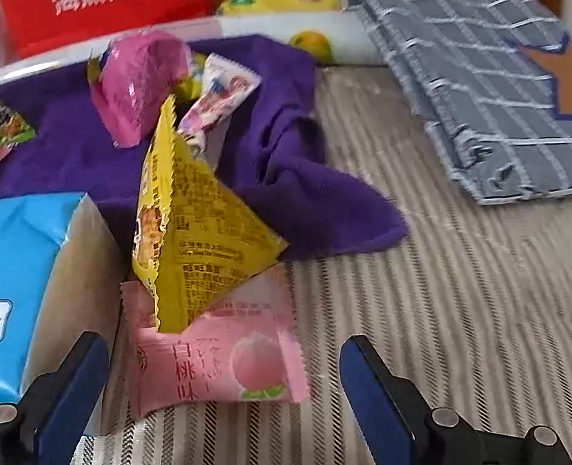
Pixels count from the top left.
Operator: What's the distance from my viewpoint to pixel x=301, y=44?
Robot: 0.299 metres
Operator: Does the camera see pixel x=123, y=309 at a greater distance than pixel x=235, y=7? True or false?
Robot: false
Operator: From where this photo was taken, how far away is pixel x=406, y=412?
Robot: 0.073 metres
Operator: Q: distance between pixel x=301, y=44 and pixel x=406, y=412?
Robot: 0.302 metres
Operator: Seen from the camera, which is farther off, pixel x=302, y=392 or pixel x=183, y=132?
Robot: pixel x=183, y=132
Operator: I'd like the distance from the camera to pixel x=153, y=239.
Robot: 0.099 metres
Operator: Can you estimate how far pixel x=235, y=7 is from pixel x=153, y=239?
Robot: 0.325 metres
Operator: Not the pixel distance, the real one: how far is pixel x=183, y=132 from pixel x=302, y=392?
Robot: 0.149 metres
